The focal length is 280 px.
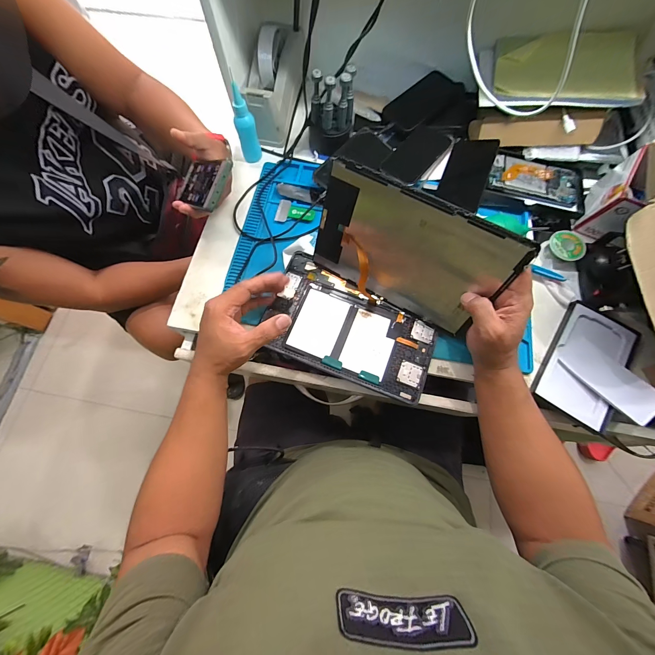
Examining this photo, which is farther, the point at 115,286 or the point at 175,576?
the point at 115,286

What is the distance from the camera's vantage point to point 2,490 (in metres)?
1.038

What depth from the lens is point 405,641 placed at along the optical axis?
189mm

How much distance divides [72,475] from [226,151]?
4.312ft

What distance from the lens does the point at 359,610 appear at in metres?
0.202

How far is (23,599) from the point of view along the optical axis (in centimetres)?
80.2

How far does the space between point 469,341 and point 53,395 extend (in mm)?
1515

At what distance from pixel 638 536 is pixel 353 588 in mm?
1290

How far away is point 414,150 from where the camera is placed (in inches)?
20.60

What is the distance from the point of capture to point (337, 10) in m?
0.486

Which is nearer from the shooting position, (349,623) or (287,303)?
(349,623)

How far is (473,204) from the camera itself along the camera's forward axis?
454mm

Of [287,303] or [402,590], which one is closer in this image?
[402,590]

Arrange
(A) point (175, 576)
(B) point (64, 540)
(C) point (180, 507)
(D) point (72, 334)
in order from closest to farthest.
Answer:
(A) point (175, 576) → (C) point (180, 507) → (B) point (64, 540) → (D) point (72, 334)

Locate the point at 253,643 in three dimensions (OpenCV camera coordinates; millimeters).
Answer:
(-49, 207, 184)

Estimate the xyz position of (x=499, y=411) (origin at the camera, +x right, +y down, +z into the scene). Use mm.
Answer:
(220, 107, 358)

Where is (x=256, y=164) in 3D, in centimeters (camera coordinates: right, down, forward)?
(-13.5, -30.7, 53.0)

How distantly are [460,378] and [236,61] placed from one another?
63.1 centimetres

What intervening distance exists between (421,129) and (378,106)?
0.327 ft

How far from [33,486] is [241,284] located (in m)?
1.371

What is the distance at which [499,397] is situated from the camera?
35.5 centimetres

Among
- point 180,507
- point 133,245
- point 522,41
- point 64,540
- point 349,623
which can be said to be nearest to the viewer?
point 349,623

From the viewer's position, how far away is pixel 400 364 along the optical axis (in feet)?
1.334
